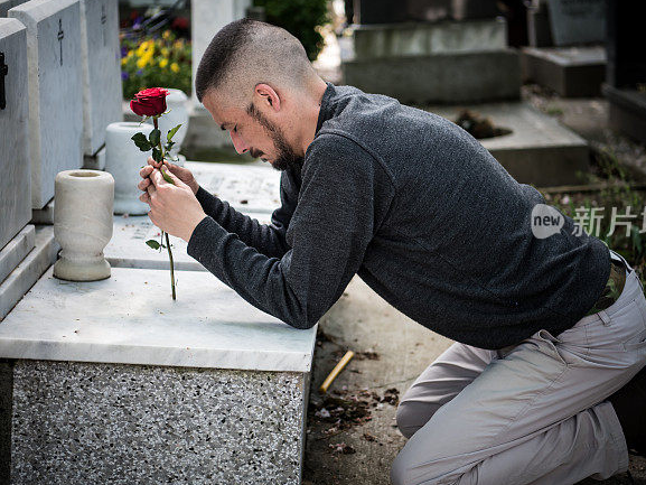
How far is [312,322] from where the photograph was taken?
8.71 feet

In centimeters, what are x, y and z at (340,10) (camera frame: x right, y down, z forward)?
(33, -424, 1777)

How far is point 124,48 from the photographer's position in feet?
25.5

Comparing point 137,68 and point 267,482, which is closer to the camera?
point 267,482

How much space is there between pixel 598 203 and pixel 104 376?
3942mm

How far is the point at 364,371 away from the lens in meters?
4.07

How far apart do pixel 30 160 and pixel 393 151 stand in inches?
55.7

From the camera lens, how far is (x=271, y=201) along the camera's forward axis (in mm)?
4054

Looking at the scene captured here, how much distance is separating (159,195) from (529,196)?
105cm

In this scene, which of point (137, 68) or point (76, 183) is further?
point (137, 68)

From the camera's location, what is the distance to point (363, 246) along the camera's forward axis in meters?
2.53

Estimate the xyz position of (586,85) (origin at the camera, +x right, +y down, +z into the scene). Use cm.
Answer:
(276, -165, 1021)

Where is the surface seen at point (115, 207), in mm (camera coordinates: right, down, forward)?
(-797, -134, 3767)

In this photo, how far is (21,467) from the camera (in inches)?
104

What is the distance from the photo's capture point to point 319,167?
2458 mm

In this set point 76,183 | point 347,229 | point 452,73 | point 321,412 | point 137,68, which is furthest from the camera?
point 452,73

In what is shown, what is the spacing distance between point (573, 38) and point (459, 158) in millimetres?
9752

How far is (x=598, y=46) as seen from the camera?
37.8 feet

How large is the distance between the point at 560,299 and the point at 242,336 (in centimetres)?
91

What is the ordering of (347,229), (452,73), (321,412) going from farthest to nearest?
(452,73) → (321,412) → (347,229)

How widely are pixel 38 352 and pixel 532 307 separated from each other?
1.36m

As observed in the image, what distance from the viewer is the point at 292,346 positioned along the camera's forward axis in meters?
2.60
